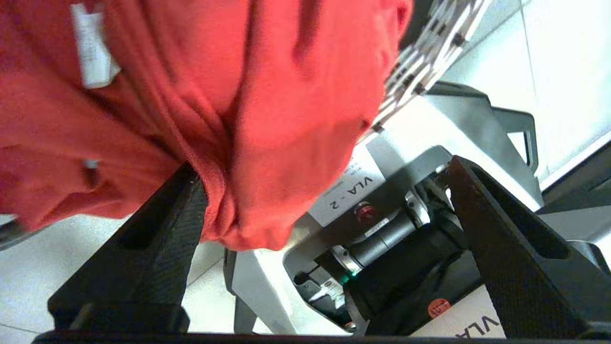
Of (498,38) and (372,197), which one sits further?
(498,38)

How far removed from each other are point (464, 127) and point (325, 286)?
1.140 ft

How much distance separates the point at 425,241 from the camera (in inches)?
15.03

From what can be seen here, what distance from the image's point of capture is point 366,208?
422 millimetres

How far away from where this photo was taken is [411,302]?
0.32 m

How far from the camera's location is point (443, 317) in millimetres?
294

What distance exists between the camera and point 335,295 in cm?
58.1

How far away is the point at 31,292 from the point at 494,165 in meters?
0.88

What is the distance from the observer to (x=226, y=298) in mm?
798

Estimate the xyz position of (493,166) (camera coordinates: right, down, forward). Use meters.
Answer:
(0.292, -0.012, 0.472)

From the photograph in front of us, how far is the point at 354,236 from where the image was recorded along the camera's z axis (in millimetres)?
452

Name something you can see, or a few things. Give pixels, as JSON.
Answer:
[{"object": "red T-shirt", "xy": [215, 110]}]

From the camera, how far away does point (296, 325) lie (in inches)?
20.57

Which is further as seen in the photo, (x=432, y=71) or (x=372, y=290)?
(x=372, y=290)

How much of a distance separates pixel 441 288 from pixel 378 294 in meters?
0.08

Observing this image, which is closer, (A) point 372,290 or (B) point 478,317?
(B) point 478,317

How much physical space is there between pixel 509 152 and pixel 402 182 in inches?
7.78

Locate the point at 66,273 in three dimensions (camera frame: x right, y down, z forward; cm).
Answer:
(-47.4, 19.8, 61.6)
